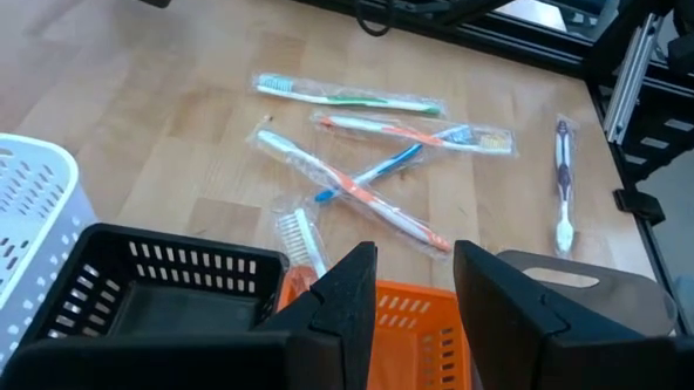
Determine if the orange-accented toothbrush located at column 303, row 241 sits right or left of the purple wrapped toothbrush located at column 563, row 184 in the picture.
left
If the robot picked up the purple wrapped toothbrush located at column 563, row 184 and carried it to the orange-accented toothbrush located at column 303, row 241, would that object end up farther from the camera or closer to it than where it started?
closer
